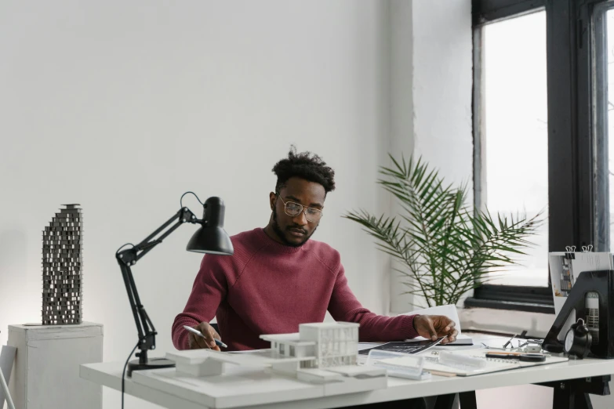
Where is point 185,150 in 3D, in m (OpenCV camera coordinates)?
(-0.63, -0.28, 3.76)

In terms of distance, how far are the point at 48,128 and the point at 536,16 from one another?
9.17 feet

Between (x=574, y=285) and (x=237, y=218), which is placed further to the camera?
(x=237, y=218)

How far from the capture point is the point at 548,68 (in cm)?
406

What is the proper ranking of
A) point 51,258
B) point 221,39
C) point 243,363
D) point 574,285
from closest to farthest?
point 243,363, point 574,285, point 51,258, point 221,39

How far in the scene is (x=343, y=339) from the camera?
5.58 feet

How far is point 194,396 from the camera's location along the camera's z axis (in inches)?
58.6

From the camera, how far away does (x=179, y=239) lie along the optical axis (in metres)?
3.72

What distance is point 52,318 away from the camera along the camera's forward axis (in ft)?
10.3

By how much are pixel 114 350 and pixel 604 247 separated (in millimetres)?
2566

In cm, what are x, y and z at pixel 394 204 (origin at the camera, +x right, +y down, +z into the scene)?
(54, 0, 446)

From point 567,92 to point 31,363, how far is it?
3.02m

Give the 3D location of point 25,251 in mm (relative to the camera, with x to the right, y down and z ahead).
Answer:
(-1278, 212, 3277)

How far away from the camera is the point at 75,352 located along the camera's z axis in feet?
10.2

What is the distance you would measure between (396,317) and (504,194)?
2.09m

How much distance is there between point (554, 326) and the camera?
2309mm

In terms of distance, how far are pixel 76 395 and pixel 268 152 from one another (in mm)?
1656

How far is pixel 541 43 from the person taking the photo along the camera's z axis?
4180 mm

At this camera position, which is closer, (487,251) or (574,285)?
(574,285)

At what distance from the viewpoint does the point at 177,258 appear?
372 centimetres

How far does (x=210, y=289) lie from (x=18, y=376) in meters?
1.12

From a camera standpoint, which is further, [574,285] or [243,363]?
[574,285]

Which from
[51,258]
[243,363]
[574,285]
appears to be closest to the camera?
[243,363]
